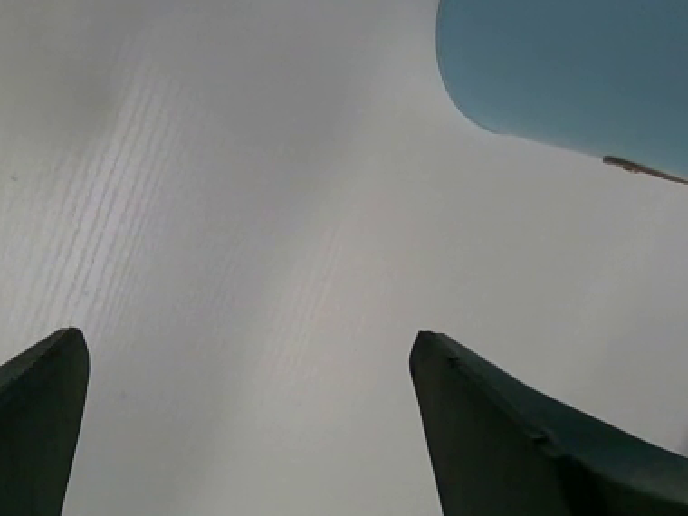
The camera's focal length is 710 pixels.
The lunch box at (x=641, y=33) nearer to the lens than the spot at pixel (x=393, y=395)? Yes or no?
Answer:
yes
